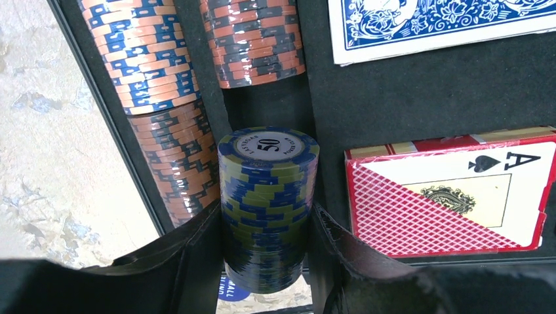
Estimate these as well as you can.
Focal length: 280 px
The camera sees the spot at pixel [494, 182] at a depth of 12.8 centimetres.
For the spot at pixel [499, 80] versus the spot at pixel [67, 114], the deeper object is the spot at pixel [67, 114].
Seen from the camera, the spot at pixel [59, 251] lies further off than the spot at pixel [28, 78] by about 8.1 centimetres.
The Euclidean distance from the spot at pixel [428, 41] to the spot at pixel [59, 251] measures 35.5 centimetres.
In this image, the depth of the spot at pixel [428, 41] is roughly 10.7 centimetres.
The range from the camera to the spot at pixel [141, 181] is 16.3 centimetres.
